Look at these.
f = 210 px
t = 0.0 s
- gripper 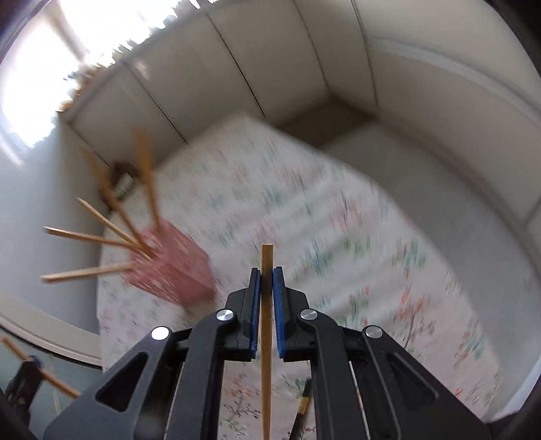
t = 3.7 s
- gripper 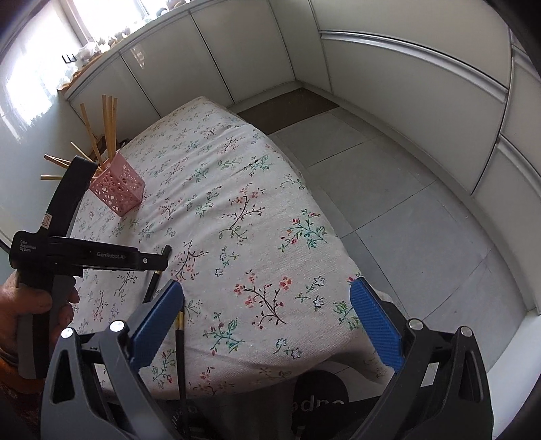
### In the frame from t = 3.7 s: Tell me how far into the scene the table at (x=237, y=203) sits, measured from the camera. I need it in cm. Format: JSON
{"result_cm": 25.1}

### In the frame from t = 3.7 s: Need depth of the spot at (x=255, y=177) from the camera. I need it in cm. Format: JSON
{"result_cm": 26.7}

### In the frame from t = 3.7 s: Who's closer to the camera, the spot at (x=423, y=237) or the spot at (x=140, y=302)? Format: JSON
{"result": "spot at (x=140, y=302)"}

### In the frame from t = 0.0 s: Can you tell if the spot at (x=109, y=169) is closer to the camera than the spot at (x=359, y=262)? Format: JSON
{"result": false}

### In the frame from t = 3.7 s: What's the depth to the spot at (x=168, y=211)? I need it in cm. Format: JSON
{"result_cm": 29.8}

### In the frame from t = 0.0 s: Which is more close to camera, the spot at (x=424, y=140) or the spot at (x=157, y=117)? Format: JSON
{"result": "spot at (x=424, y=140)"}

